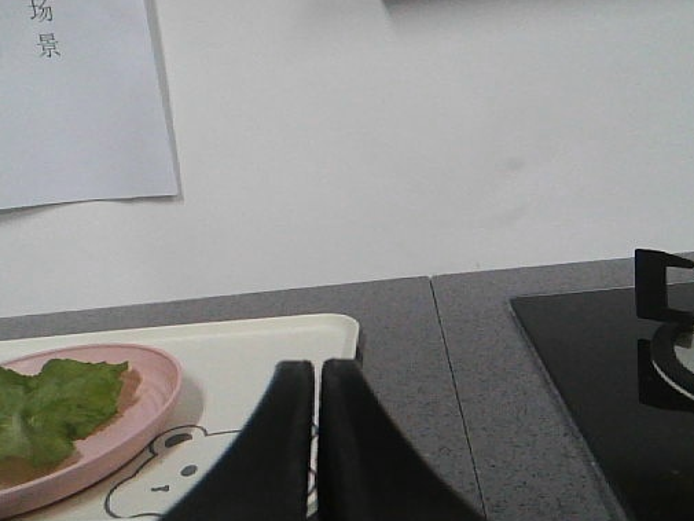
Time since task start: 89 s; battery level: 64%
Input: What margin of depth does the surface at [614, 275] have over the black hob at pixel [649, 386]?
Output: 214mm.
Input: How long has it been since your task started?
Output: 89 seconds
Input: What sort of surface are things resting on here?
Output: They are on a grey speckled countertop against a white wall.
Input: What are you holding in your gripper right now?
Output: Nothing
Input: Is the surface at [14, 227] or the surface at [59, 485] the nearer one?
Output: The surface at [59, 485].
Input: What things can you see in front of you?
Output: A cream tray, a pink plate with leafy greens, a black hob and a paper sheet on the wall
